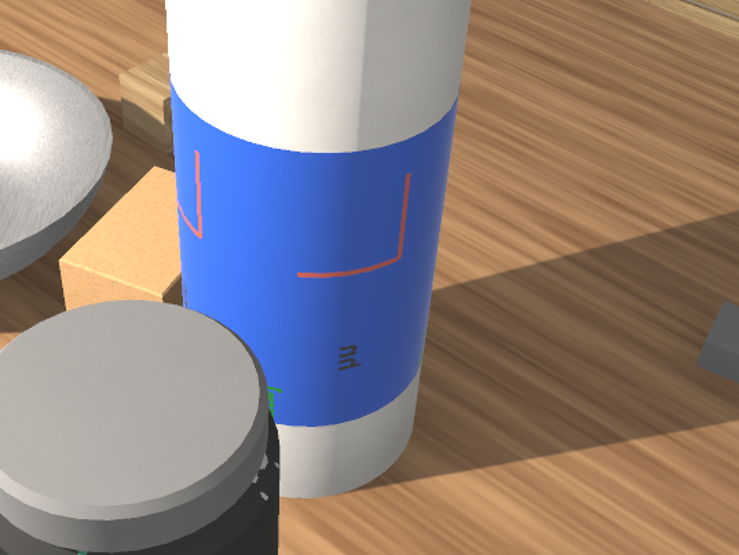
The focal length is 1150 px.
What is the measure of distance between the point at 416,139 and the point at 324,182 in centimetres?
2.9

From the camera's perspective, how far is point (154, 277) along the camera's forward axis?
43.4 cm

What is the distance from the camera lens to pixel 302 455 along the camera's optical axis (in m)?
0.406

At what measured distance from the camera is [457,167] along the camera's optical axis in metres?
0.582

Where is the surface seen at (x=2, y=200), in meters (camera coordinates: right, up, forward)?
(-0.168, 0.035, 0.532)

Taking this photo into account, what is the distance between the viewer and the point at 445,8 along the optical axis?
0.307 meters

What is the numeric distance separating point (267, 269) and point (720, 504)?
20.4 cm

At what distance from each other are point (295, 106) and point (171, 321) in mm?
73

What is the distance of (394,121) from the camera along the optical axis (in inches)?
12.59

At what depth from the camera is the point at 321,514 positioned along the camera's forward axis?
0.417 metres

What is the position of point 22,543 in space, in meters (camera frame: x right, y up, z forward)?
(-0.073, -0.056, 0.244)

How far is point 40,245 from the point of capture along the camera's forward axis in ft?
1.509

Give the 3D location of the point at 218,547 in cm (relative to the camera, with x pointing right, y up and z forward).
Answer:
(-3.2, -5.8, 24.8)

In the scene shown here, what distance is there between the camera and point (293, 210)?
333 millimetres

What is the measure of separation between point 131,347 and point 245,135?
0.082 meters

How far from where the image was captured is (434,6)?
0.303m
